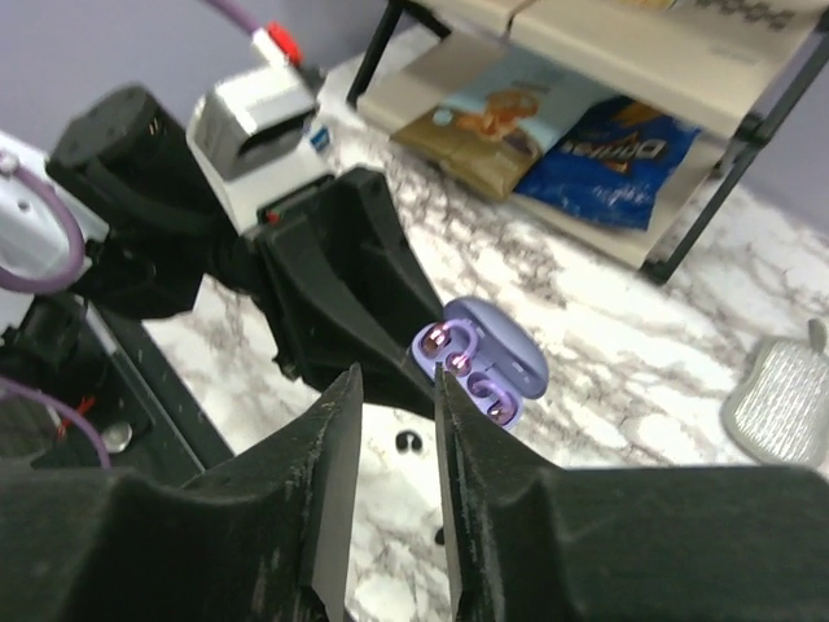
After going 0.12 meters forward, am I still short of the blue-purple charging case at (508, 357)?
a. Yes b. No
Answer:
b
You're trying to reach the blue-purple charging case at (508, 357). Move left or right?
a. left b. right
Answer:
b
